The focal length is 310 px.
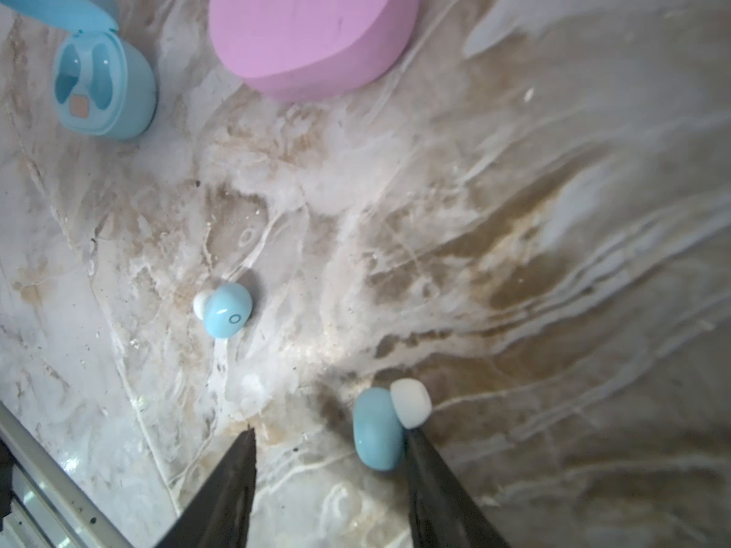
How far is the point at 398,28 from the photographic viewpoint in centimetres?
7.9

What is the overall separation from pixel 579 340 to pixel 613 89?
55 mm

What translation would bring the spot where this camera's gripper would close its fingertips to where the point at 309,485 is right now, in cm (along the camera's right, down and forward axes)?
(-0.9, 2.5, 2.1)

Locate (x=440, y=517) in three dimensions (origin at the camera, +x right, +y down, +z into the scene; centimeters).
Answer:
(1.5, 4.8, 6.8)

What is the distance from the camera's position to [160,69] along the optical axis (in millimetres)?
127

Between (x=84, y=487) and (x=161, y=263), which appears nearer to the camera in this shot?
(x=161, y=263)

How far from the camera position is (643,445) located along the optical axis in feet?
0.264

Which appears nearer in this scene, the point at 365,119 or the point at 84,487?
the point at 365,119

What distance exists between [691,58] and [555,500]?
101mm

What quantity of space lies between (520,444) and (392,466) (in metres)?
0.037

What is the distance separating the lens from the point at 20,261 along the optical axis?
0.613ft

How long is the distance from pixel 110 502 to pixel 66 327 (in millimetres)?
102

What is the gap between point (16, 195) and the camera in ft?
0.600

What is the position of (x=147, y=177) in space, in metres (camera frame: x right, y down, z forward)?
(-0.104, -0.043, 0.135)

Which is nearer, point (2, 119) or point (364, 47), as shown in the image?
point (364, 47)

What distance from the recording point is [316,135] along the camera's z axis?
103mm

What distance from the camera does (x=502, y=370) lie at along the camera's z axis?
3.52 inches

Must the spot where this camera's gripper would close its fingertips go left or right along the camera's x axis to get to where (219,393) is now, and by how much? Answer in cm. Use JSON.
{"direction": "left", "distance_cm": 5.1}

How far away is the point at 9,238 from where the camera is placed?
190 mm

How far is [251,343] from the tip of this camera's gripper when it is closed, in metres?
0.049

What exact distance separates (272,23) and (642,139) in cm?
9.2

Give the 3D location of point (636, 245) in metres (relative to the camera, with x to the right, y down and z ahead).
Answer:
(0.061, -0.006, 0.078)

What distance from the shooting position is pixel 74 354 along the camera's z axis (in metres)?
0.169

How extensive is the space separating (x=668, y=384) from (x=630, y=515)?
0.032 metres

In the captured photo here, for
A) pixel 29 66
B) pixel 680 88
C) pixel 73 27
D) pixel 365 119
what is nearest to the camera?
pixel 680 88

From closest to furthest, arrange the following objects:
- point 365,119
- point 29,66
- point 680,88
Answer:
point 680,88, point 365,119, point 29,66

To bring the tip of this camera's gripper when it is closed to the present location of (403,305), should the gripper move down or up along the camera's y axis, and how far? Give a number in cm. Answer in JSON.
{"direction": "up", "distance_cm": 4.0}
